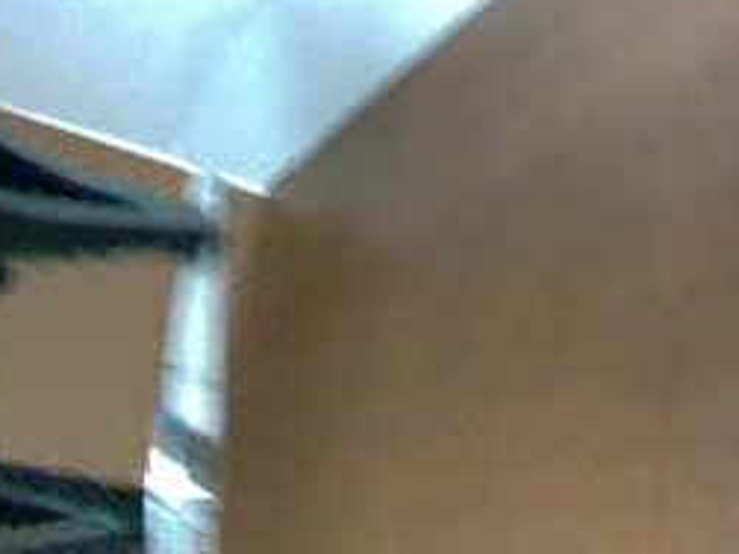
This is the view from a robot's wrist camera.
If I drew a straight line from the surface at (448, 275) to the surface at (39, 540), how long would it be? roughly 39.7 cm
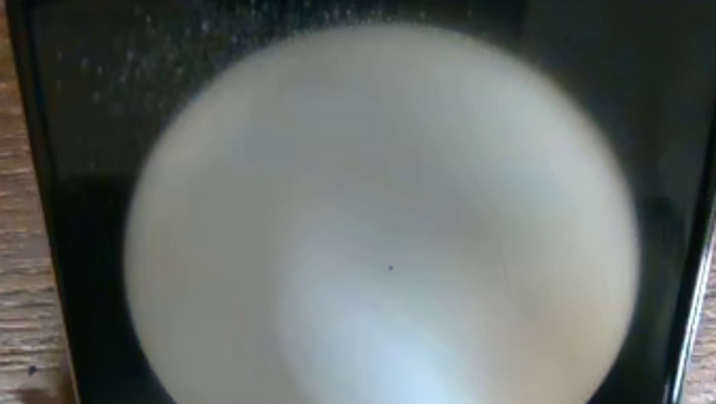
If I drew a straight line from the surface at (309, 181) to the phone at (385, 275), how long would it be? roughly 1.3 cm
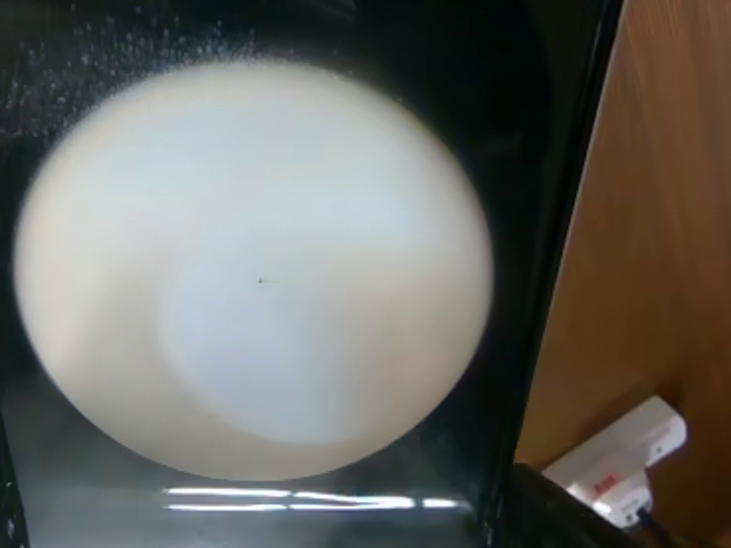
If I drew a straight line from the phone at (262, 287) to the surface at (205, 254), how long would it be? roughly 0.8 cm
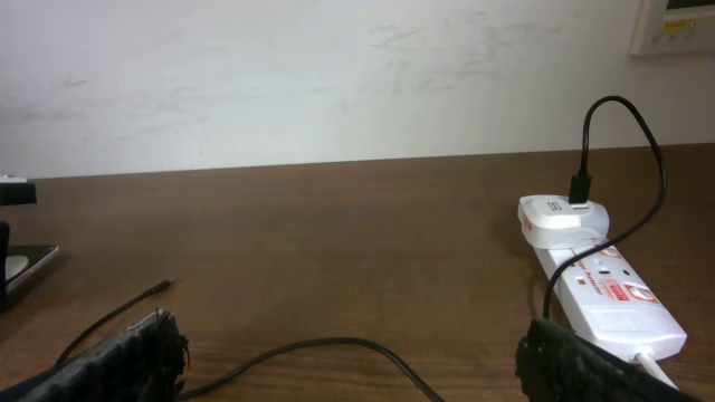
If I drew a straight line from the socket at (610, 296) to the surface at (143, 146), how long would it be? roughly 71.9 cm
